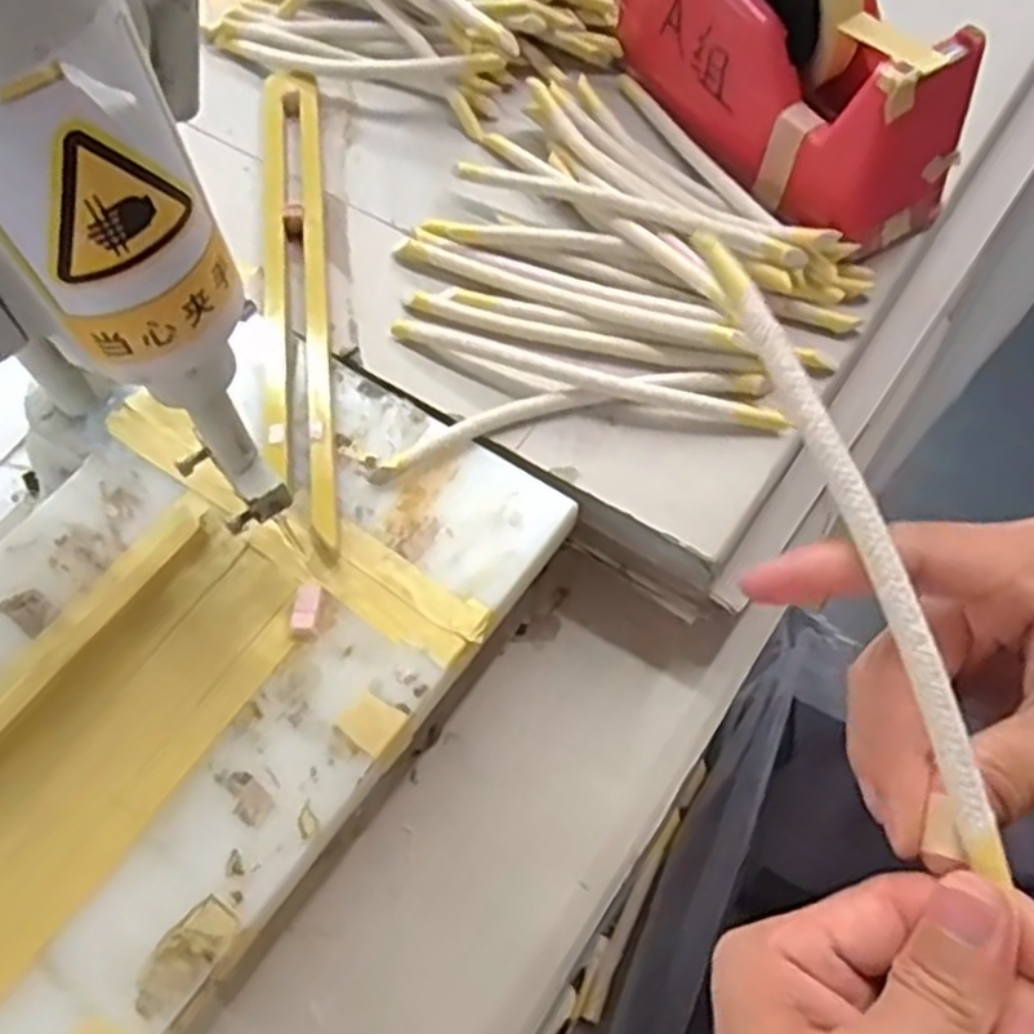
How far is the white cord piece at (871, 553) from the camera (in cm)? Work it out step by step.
Edges: (731, 252), (1011, 887)
Physical size ≈ 18.9 cm
Size in the image = √((1011 - 731)² + (887 - 252)²) = 694 px
Focal length ≈ 920 px
Distance = focal length × physical size / size in the image = 920 × 18.9 / 694 = 25.1 cm
